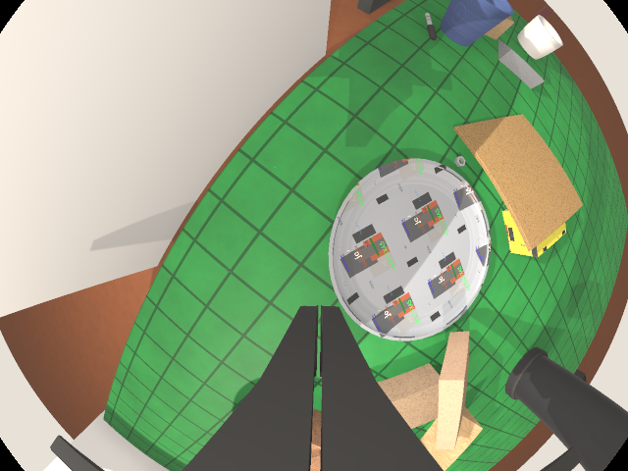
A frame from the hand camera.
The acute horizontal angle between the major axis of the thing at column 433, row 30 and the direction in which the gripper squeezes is 86 degrees.
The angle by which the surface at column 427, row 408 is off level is 0 degrees.
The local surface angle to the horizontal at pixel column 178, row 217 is 89 degrees.
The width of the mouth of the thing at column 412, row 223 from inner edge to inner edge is 0.159m.
